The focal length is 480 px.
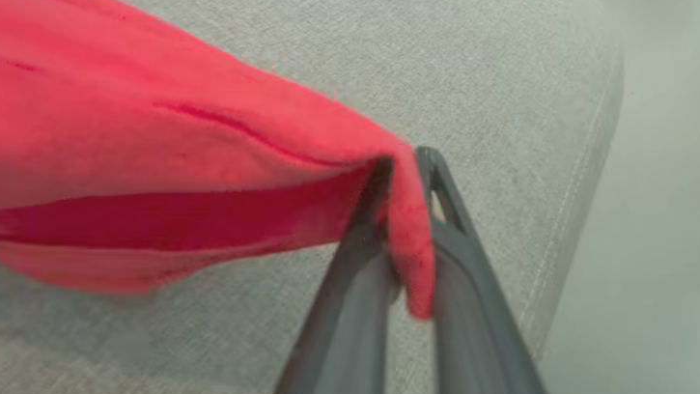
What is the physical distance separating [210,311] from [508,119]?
17.6 centimetres

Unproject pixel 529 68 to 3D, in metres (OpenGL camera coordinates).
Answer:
(0.114, 0.082, -0.285)

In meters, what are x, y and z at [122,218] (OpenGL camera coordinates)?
(-0.060, -0.005, -0.131)

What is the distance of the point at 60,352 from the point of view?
0.145 m

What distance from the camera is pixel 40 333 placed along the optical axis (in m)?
0.146

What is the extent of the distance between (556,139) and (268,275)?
0.559 ft

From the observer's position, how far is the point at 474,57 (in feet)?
0.909

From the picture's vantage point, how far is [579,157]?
0.802 ft

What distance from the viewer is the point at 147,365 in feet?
0.491

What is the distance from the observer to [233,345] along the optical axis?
158mm

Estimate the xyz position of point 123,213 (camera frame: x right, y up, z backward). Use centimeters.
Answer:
(-6.0, -0.4, -13.1)

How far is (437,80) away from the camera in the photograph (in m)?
0.255

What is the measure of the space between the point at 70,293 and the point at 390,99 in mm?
155

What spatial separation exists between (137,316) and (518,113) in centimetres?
20.5

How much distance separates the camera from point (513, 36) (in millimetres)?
301

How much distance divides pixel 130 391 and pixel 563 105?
250 millimetres

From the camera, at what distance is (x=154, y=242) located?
13.1 cm
